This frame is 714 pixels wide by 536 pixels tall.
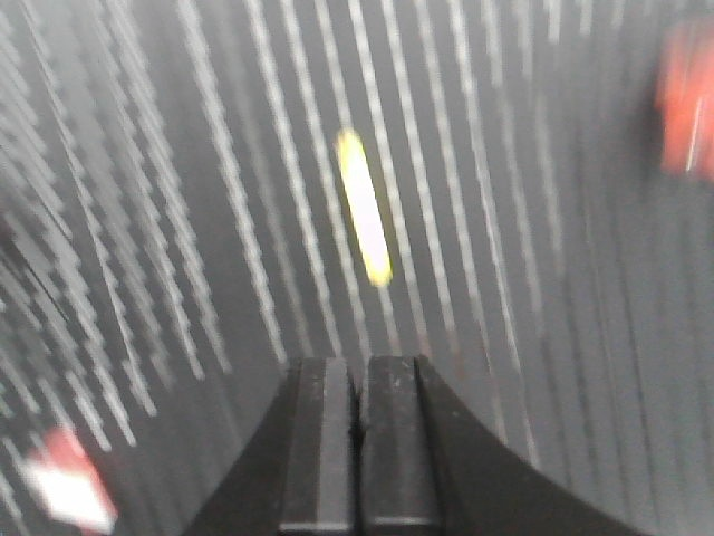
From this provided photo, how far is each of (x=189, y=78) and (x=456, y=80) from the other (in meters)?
0.137

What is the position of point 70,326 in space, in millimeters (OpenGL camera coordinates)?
(-158, -43, -305)

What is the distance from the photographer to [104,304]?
30.2 centimetres

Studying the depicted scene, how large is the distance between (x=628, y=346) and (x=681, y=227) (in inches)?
2.82

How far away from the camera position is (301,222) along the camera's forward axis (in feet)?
0.961

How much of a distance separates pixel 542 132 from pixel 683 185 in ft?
0.264

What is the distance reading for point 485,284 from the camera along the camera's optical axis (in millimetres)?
303

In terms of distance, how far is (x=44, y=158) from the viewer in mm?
288

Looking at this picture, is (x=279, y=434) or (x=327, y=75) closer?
(x=279, y=434)

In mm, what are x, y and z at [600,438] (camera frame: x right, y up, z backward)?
(143, -111, -326)

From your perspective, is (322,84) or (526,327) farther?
(526,327)

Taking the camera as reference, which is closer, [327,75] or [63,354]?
[327,75]

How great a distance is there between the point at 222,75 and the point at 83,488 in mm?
256

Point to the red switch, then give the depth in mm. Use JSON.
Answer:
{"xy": [68, 480], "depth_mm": 330}

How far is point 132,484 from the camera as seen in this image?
0.331 m

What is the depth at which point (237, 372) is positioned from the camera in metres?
0.313

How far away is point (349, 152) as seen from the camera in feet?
0.940

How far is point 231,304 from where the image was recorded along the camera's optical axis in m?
0.302
